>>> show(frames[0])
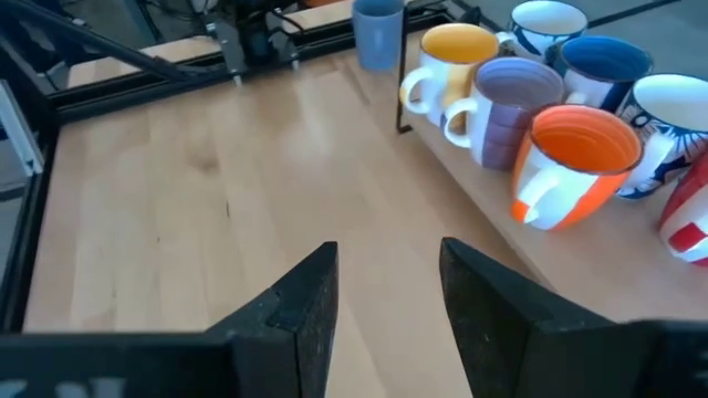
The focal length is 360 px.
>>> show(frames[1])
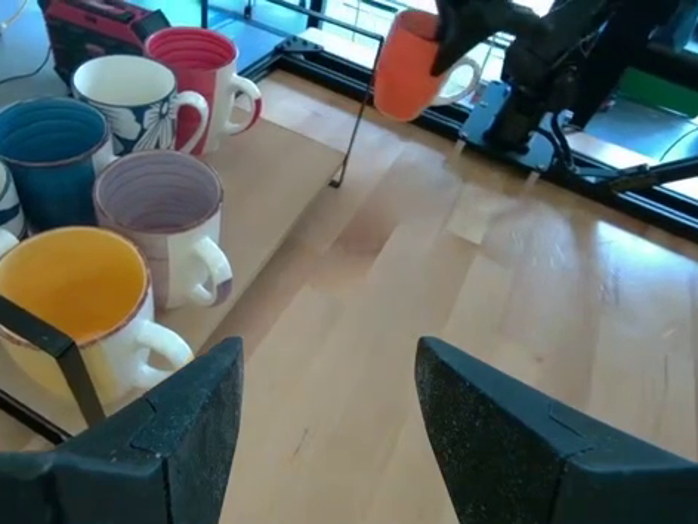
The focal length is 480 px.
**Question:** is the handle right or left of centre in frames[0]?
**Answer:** right

